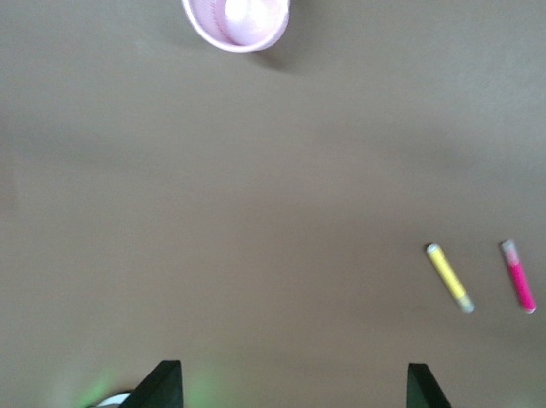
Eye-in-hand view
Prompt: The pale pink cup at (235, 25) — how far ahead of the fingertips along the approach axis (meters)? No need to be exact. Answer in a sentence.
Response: Moving straight along its axis, the tool tip reaches the level of the pale pink cup at (235, 25) after 0.26 m.

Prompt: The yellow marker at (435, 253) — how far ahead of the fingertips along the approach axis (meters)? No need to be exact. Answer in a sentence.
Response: Moving straight along its axis, the tool tip reaches the level of the yellow marker at (435, 253) after 0.37 m.

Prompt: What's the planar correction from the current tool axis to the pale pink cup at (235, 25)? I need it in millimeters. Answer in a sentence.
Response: It's 79 mm to the left and 269 mm up in the gripper's frame.

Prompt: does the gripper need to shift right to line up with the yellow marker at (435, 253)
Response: Yes.

